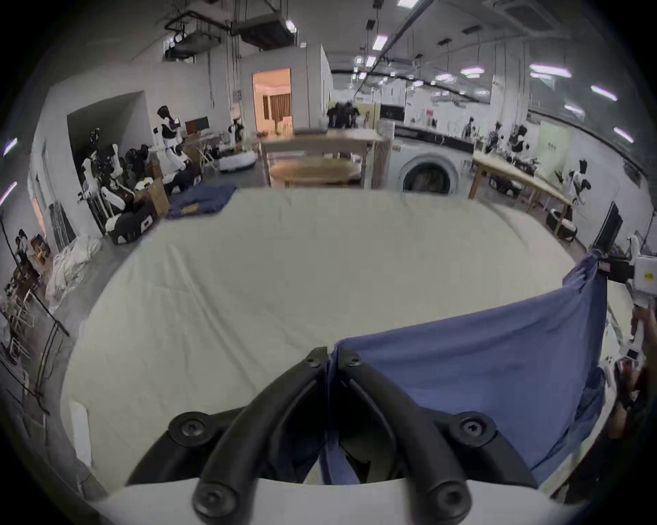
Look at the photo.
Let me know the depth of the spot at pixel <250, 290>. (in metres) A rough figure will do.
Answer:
It's about 0.37 metres away.
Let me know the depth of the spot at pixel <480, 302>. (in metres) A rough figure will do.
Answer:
It's about 0.34 metres away.
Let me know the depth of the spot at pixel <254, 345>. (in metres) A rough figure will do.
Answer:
It's about 0.29 metres away.
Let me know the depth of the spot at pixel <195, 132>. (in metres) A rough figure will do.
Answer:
It's about 3.18 metres away.
